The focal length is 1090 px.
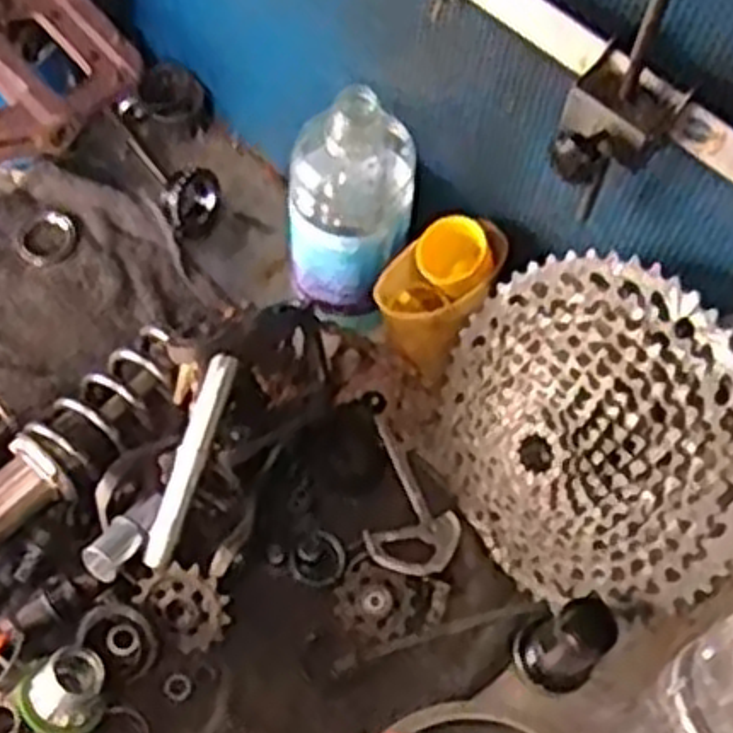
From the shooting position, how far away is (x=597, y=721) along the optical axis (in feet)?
2.028

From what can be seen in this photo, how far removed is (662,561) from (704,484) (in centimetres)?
4.8

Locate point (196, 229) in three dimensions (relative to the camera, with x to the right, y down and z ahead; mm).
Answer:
(-121, -93, 772)

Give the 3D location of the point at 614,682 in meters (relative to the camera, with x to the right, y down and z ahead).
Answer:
(0.143, 0.185, 0.631)

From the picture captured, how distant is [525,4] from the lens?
53.3cm

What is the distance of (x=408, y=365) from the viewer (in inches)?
27.67

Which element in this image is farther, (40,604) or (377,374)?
(377,374)

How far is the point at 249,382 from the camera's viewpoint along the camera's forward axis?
67.5cm

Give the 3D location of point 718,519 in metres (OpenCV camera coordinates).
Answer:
(0.173, 0.078, 0.556)

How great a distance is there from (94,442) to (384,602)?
0.199 m

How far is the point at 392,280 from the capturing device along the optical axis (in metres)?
0.662

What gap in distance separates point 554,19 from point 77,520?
373 millimetres

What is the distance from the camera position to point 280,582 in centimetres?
63.0

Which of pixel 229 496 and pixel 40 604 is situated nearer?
pixel 40 604

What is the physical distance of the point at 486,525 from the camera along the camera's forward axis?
2.174 feet

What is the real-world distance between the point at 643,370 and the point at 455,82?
19.3cm

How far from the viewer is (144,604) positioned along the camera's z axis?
1.966ft

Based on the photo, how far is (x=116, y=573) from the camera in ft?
1.955

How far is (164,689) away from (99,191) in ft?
1.186

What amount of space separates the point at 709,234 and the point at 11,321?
1.454ft
